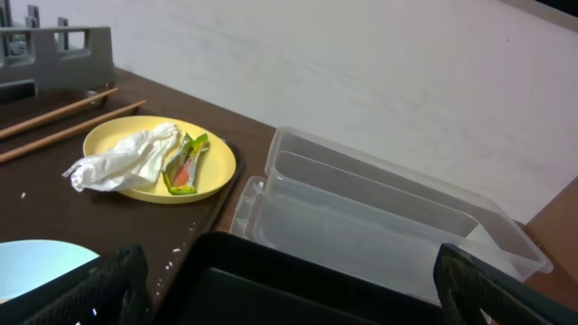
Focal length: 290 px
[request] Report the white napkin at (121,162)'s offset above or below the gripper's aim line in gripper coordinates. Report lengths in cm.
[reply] Down: 6.2 centimeters
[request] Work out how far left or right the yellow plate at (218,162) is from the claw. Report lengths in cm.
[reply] Left: 10.0 centimeters
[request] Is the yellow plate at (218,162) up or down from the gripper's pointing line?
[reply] Down
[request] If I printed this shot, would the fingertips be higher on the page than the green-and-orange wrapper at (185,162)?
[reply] No
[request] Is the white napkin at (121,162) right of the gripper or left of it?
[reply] Left
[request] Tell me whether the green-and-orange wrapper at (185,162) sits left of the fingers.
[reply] Yes
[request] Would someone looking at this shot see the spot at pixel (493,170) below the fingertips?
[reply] No
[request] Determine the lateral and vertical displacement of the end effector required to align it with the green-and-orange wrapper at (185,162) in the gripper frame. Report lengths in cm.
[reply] Left: 13.6 centimeters, down: 9.3 centimeters
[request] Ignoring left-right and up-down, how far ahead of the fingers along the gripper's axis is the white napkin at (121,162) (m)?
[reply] Approx. 0.217 meters
